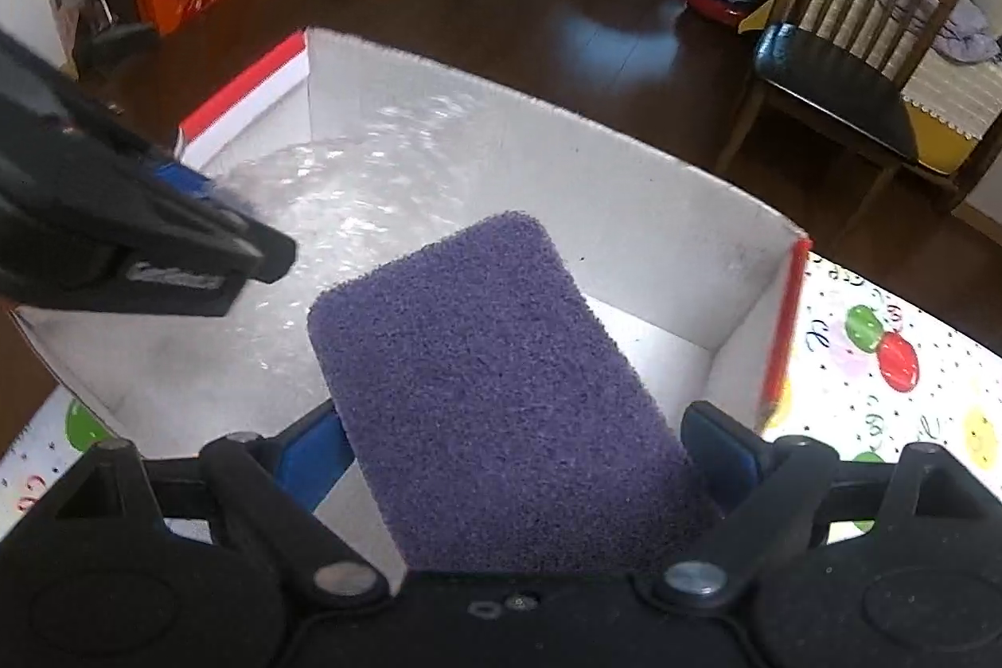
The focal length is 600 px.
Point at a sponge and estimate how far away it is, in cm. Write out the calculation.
Pixel: (489, 396)
Endpoints: (366, 483), (629, 362)
Size in the image = sqrt((629 - 366)^2 + (483 - 362)^2) = 289 px
Real size ≈ 6.3 cm
Distance = focal length * real size / size in the image = 600 * 6.3 / 289 = 13.1 cm
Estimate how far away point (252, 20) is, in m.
1.678
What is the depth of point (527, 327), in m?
0.136
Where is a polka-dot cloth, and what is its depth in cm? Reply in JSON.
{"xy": [974, 444], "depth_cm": 31.6}
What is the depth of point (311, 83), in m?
0.303
